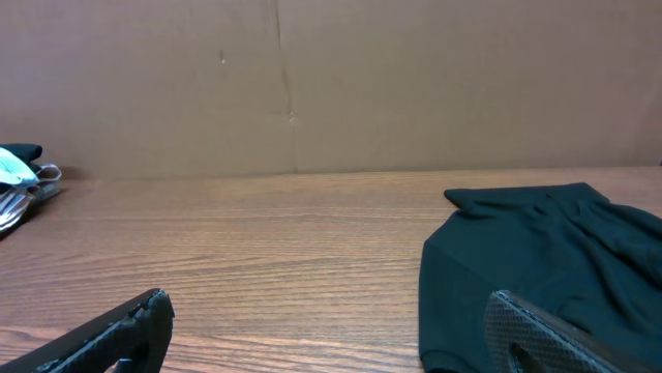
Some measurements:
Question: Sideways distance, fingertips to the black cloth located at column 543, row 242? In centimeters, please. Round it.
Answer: Right: 25 cm

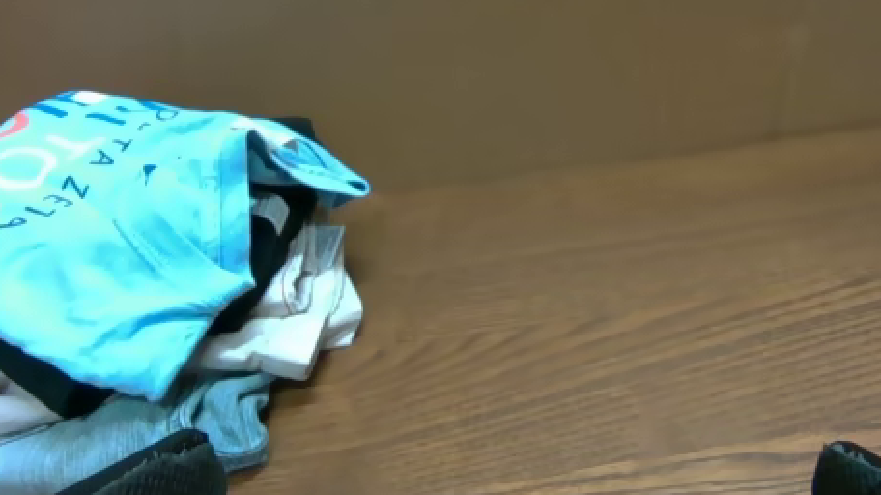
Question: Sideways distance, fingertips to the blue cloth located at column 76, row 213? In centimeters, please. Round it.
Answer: Left: 25 cm

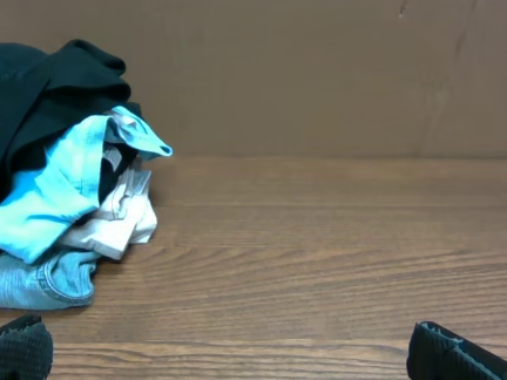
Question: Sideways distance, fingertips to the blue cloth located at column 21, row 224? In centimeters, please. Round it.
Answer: Left: 16 cm

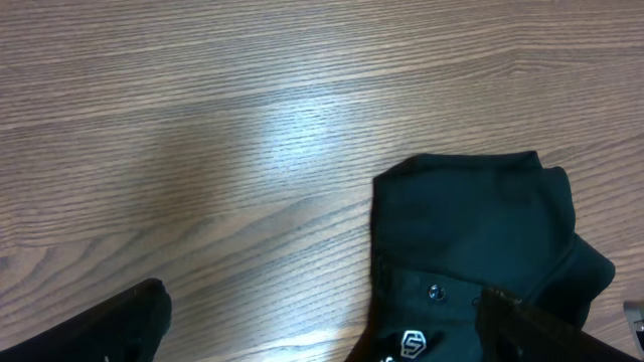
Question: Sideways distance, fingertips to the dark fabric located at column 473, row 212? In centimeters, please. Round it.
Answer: Right: 13 cm

